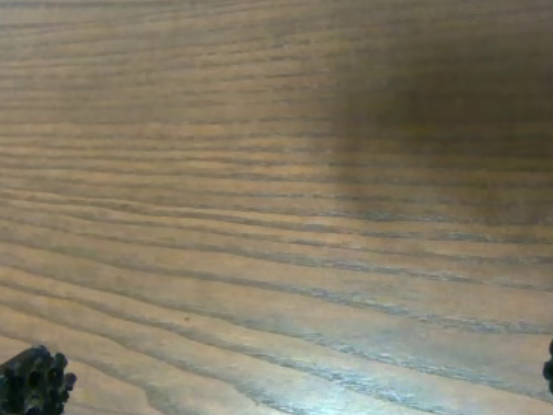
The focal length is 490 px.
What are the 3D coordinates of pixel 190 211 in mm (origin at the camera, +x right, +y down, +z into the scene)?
(-39, 2, 223)

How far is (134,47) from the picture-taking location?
9.60 inches

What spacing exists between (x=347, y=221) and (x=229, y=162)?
60 millimetres

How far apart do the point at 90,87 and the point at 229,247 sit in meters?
0.115

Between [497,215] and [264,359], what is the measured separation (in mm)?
108

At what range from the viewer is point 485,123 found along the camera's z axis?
0.183 metres

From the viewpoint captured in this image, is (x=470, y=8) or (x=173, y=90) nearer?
(x=470, y=8)

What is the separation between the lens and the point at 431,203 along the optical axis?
18.7cm

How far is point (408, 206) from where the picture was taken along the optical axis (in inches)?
7.46

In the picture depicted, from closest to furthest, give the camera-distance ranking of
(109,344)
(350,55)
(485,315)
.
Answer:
(485,315)
(350,55)
(109,344)

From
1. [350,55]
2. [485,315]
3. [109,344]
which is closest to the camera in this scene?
[485,315]

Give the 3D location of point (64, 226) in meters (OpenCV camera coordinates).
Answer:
(-0.106, 0.009, 0.247)

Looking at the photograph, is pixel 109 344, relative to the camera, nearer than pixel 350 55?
No

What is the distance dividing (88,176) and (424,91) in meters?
0.164

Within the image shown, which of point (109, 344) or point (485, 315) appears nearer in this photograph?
point (485, 315)

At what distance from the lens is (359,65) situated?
0.202 m

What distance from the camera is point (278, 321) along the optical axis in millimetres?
203

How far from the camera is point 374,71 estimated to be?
20.0cm

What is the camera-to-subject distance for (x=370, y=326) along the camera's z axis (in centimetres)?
19.0

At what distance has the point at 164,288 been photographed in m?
0.224

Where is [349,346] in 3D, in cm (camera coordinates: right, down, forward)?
(2.8, 5.4, 19.2)

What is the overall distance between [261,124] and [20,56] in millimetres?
153

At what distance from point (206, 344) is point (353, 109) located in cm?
11.8
